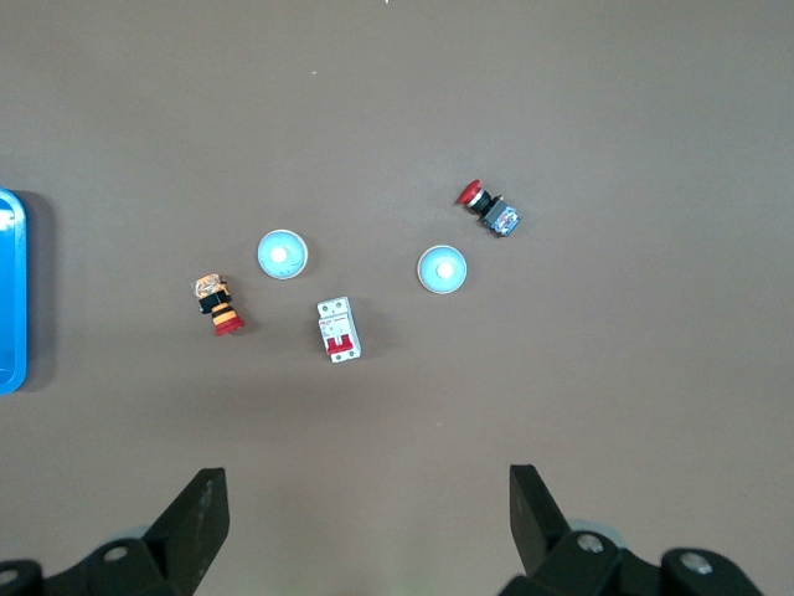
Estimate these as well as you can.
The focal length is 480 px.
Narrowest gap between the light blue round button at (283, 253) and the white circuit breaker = 1.9 in
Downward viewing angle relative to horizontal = 84°
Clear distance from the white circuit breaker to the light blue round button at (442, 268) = 3.7 in
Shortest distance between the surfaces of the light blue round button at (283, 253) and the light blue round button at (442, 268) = 5.6 in
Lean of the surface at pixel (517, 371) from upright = 90°
